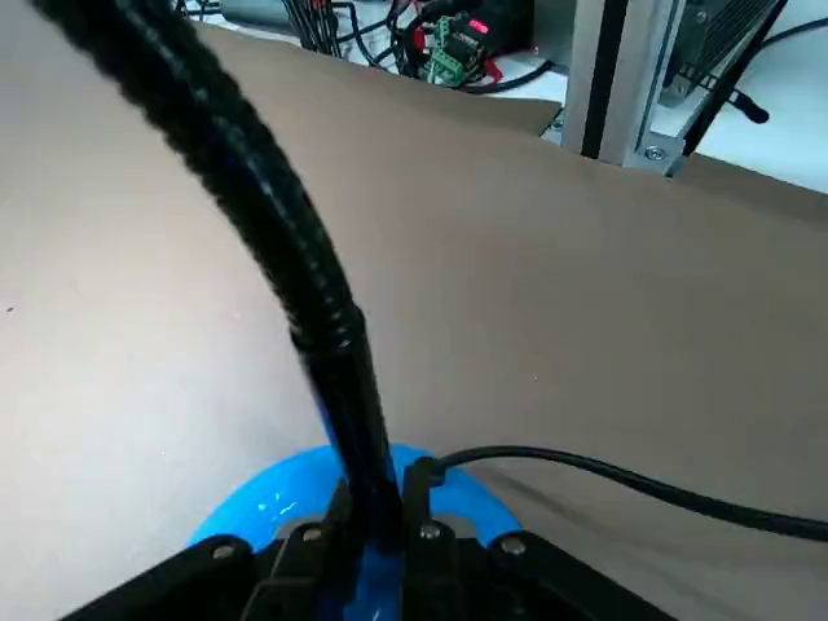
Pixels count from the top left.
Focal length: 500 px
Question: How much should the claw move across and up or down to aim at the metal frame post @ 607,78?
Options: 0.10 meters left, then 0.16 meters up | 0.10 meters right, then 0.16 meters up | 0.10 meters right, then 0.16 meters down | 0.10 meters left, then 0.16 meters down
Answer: 0.10 meters right, then 0.16 meters up

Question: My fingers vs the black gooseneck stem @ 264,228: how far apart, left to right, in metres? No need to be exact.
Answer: 0.01 meters left

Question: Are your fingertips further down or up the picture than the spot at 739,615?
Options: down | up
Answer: up

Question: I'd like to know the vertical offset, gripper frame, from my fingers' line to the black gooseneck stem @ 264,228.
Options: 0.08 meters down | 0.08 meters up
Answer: 0.08 meters up

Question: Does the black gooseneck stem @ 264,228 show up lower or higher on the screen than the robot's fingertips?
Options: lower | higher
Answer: higher

